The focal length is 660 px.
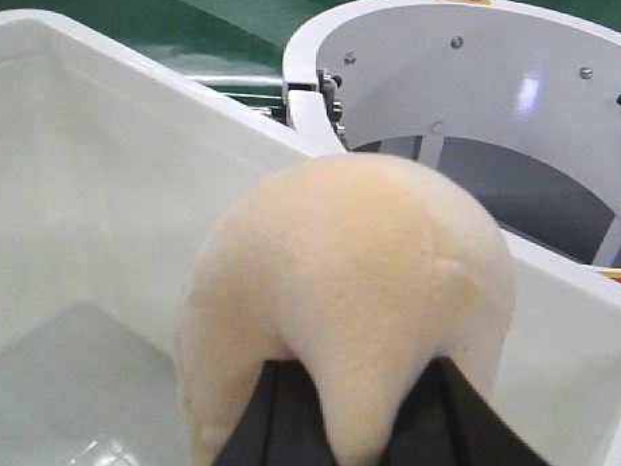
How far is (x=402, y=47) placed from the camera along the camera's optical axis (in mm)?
1006

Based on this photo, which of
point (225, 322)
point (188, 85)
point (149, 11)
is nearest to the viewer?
point (225, 322)

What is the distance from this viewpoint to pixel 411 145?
1102 millimetres

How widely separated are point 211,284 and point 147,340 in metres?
0.382

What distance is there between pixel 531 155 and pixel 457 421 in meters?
1.059

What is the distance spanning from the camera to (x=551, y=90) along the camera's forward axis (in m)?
1.016

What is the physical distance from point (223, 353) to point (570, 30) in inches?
39.05

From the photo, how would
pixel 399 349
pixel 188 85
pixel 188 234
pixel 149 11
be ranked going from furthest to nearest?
pixel 149 11 > pixel 188 234 > pixel 188 85 > pixel 399 349

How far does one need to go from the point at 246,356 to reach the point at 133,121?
0.984 feet

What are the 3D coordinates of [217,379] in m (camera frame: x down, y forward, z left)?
(0.027, 0.124, 0.017)

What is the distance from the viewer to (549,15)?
0.995 m

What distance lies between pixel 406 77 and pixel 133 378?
724 mm

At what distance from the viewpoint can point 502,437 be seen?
3.39 inches

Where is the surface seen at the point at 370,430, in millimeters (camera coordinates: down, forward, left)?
(27, 93, -8)

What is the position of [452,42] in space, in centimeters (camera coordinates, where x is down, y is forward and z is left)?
(-29.4, 103.0, -21.8)

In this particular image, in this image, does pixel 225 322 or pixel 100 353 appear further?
pixel 100 353

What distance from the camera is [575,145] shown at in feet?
3.380

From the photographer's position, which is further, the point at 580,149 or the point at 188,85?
the point at 580,149

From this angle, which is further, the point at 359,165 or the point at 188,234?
the point at 188,234

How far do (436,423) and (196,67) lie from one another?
804mm

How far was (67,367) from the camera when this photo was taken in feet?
1.526

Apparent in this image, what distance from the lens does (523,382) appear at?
30.5 cm

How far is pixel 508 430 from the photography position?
3.46 inches
